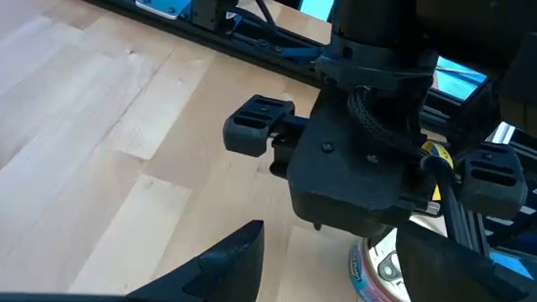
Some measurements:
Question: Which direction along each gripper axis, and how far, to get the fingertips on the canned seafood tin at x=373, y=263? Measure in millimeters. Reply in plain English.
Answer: You'd move 53 millimeters right, 91 millimeters down and 116 millimeters forward.

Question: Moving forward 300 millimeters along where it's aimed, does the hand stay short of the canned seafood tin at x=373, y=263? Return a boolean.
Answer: false

